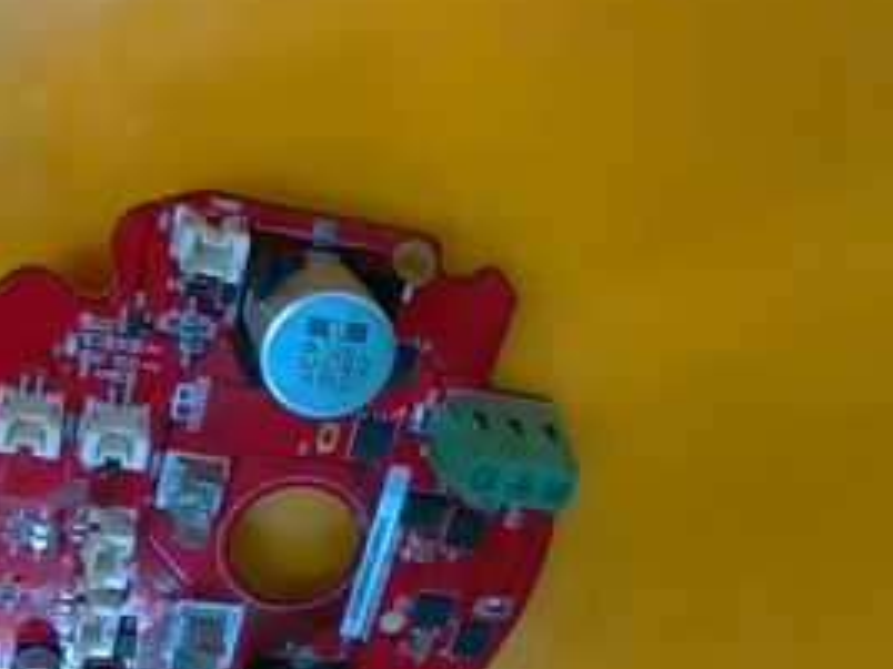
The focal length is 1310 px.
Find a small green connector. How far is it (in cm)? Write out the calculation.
Location: (481, 447)
Edges: (428, 441), (576, 465)
Apparent size = sqrt((576 - 428)**2 + (465 - 441)**2) = 150 px
Physical size ~ 2.0 cm
Distance from the camera = focal length * physical size / apparent size = 1310 * 2.0 / 150 = 17.5 cm
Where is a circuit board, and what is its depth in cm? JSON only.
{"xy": [68, 507], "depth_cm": 16.9}
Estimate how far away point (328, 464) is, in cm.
17.4
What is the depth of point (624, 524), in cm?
18.9
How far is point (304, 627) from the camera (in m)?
0.186
